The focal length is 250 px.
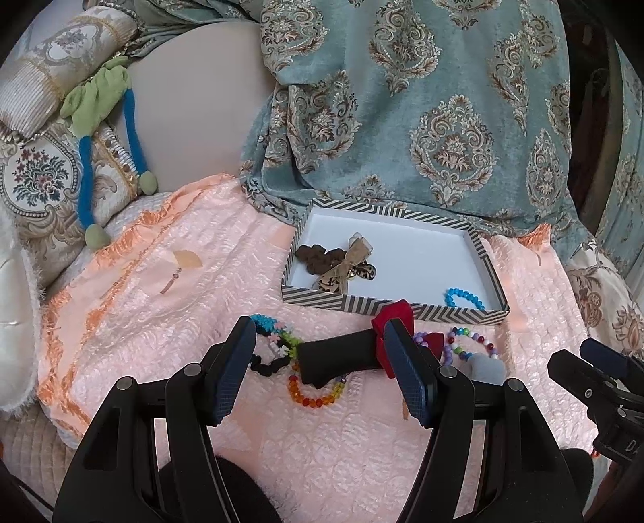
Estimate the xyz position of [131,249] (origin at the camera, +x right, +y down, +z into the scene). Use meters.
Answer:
(-0.367, -0.028, 0.385)

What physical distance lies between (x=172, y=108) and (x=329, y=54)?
443 mm

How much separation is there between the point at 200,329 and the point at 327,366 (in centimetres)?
15.1

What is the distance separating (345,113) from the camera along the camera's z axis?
0.453 metres

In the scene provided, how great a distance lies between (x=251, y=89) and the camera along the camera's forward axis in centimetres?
46.9

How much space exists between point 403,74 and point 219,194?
497 mm

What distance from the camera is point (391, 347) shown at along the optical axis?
0.104 meters

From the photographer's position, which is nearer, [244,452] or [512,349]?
[244,452]

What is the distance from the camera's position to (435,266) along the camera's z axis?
0.389m

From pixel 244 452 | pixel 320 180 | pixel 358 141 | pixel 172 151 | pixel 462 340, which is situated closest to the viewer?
pixel 244 452

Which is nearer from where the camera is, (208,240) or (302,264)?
(302,264)

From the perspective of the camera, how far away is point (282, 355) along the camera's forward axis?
25.5 cm

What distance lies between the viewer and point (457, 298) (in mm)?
335

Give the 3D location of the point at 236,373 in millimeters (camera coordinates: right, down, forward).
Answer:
(-31, 42, 84)

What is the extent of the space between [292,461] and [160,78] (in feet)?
2.857

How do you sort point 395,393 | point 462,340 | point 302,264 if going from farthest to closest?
point 302,264 > point 462,340 > point 395,393

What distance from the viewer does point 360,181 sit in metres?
0.510

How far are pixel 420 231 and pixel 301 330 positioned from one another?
1.033 feet

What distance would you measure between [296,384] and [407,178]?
0.447 meters

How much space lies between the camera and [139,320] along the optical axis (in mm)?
274

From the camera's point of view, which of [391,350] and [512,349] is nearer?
[391,350]

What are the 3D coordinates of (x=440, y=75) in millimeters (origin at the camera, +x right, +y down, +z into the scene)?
(273, -424, 387)

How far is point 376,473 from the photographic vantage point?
6.54 inches
